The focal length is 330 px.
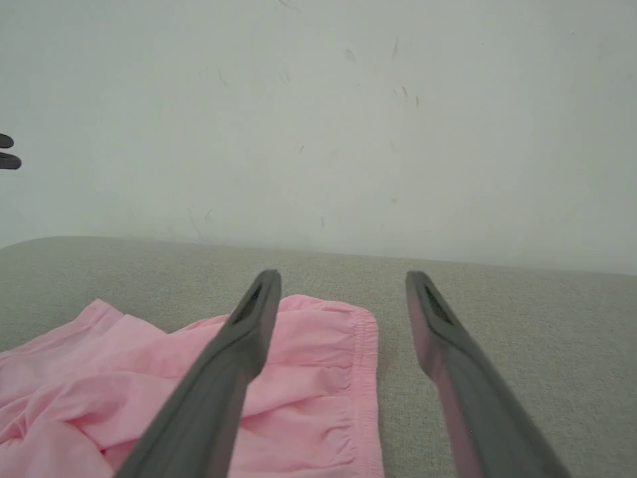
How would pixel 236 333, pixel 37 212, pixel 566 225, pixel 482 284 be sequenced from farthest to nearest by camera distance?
1. pixel 37 212
2. pixel 566 225
3. pixel 482 284
4. pixel 236 333

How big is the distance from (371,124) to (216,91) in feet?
0.80

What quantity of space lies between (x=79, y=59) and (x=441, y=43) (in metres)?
0.57

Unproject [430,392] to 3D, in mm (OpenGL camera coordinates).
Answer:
(82, -111, -235)

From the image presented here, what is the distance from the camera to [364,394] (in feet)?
0.74

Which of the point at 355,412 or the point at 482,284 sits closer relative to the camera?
the point at 355,412

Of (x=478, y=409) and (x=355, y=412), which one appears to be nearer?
(x=478, y=409)

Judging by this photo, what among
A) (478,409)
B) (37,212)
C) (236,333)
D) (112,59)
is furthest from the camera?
(37,212)

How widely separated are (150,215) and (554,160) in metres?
0.71

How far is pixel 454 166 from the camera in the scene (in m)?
0.47

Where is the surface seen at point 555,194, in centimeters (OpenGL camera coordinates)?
(34.4, 6.5, -45.1)

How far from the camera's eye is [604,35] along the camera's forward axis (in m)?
0.36

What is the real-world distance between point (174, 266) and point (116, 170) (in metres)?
0.34

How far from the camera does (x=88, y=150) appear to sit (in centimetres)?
64.8

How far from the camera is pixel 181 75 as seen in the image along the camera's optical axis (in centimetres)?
52.1

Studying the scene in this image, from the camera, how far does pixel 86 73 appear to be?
0.57m

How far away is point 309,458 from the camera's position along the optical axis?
0.18 m

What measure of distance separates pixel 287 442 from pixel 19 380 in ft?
0.66

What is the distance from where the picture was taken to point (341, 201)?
55.0 cm

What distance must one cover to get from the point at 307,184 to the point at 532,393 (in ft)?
1.38

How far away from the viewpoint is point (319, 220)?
22.89 inches

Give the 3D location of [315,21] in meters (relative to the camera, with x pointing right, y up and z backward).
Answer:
(-0.003, 0.287, -0.433)
